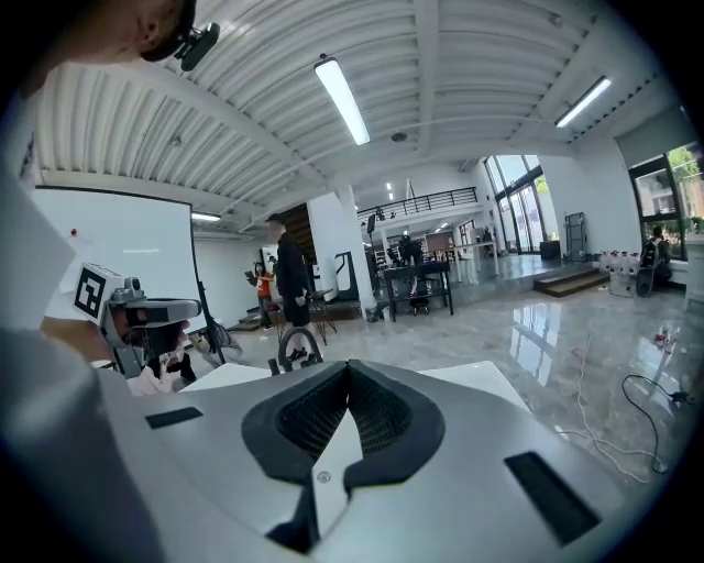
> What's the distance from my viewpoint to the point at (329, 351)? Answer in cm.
212.6
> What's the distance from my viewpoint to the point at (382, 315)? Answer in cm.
295.5
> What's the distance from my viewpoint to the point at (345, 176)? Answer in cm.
291.9
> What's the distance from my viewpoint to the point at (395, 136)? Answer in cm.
167.6
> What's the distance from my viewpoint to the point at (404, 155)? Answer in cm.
253.9
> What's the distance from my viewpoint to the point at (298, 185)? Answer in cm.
313.3
